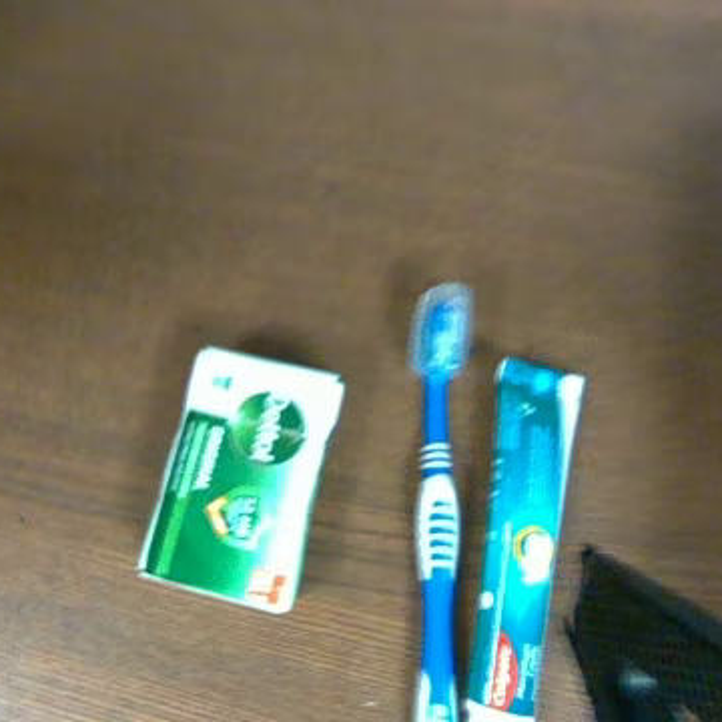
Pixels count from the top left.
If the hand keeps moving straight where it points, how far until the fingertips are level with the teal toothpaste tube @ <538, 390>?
14.7 centimetres

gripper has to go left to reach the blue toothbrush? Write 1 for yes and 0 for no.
0

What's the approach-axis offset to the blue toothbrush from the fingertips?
16.8 centimetres

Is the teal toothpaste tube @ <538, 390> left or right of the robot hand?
Right

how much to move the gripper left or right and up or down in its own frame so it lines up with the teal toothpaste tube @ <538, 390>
Right: 10.0 centimetres, down: 4.6 centimetres

